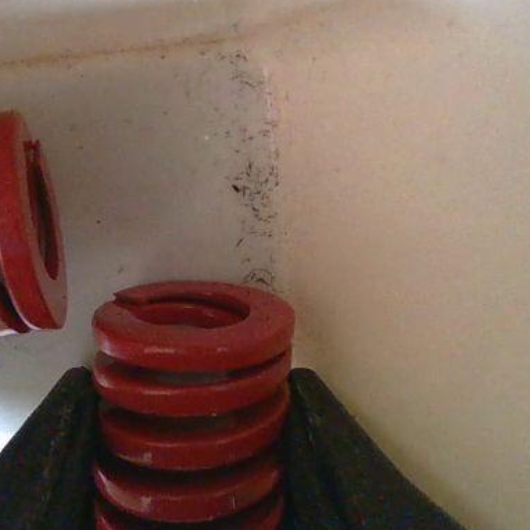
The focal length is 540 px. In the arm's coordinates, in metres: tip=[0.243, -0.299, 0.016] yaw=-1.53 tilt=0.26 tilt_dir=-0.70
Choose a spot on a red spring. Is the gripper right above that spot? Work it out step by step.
Red spring: at (193, 357)
Where the gripper would land: (196, 400)
Offset right in the image ≈ -0.003 m
Offset up in the image ≈ 0.020 m
Image right, in the arm's axes = (cos(yaw), sin(yaw)) = (cos(-1.53), sin(-1.53)) = (0.041, -0.999)
Image up, in the arm's axes = (-sin(yaw), cos(yaw)) = (0.999, 0.041)
Move = offset right · image right + offset up · image up = -0.003 · (0.041, -0.999) + 0.020 · (0.999, 0.041) = (0.020, 0.004) m
Goal = tip + move = (0.243, -0.299) + (0.020, 0.004) = (0.263, -0.295) m
Distance to move = √(0.020² + 0.004²) = 0.02040 m
Lined up (within 0.02 m)? 0.02040 ≥ 0.02, so no
